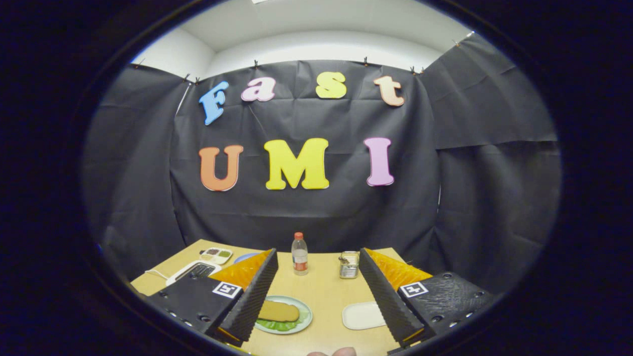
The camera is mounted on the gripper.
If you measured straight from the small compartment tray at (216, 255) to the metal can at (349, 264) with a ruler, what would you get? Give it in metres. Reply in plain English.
About 0.650 m apart.
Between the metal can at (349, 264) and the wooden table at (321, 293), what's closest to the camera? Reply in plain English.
Going with the wooden table.
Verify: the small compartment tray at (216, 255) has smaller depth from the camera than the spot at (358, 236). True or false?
true
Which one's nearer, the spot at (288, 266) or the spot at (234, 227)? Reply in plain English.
Closer: the spot at (288, 266)
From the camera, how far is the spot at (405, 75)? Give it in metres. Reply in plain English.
Estimated at 0.823 m.
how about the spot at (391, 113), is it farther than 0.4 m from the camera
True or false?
true
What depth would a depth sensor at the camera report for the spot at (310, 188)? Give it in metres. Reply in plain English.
Estimated at 0.891 m.
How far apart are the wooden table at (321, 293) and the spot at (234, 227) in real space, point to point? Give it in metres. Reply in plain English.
About 0.688 m.
